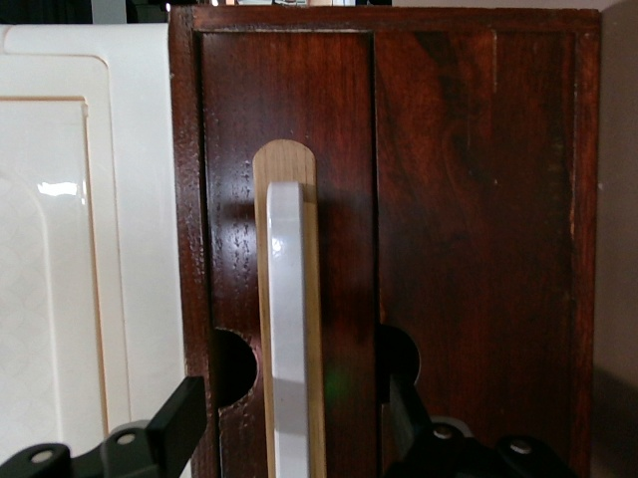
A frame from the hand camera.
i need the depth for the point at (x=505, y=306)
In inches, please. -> roughly 7.5 inches
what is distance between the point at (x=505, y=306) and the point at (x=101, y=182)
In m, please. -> roughly 0.205 metres
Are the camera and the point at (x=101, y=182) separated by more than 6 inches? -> yes
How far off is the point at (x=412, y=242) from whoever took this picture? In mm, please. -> roughly 187 millimetres
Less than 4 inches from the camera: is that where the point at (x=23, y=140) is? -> no
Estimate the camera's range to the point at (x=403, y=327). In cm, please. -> roughly 19.0 centimetres
